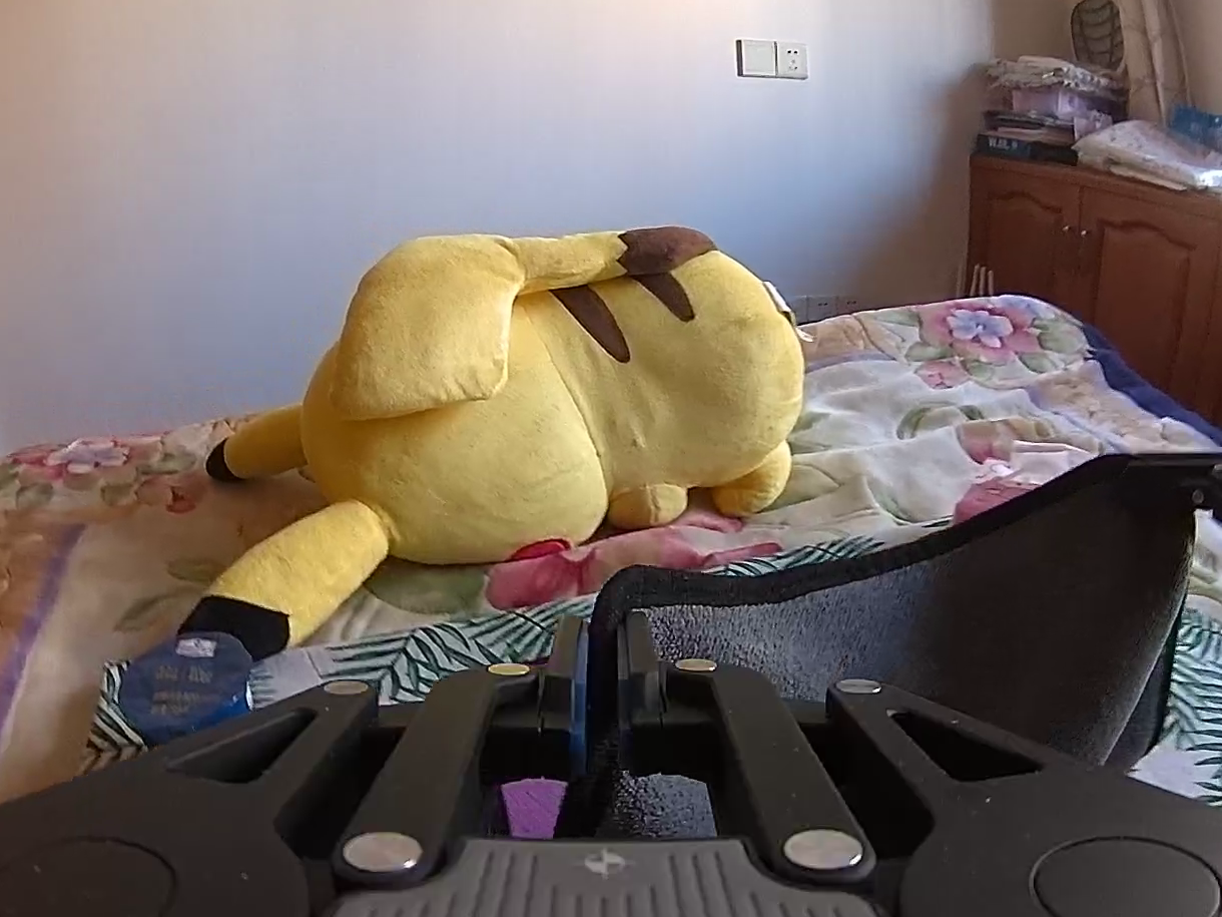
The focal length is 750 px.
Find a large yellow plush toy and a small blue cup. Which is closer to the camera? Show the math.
Large yellow plush toy: at (562, 398), depth ≈ 49.3 cm
Small blue cup: at (186, 689), depth ≈ 27.0 cm
Compare the depths: 27.0 < 49.3
Answer: small blue cup
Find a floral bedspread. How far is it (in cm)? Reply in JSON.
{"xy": [902, 408], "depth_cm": 71.4}
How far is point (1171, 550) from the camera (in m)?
0.20
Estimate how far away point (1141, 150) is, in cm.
111.9
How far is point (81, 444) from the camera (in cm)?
64.9
